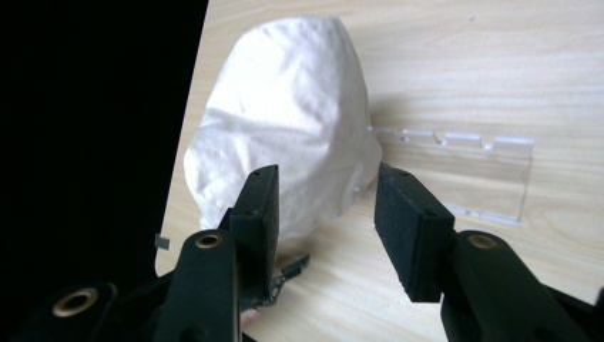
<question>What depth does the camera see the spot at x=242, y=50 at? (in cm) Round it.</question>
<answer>28 cm</answer>
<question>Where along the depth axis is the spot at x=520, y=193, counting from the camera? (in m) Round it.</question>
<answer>0.29 m</answer>
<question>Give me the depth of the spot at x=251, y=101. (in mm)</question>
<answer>271 mm</answer>
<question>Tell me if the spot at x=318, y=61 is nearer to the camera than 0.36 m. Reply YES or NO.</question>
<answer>YES</answer>
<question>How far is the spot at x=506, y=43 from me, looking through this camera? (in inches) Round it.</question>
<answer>12 in</answer>
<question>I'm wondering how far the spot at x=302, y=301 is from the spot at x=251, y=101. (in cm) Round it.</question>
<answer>28 cm</answer>
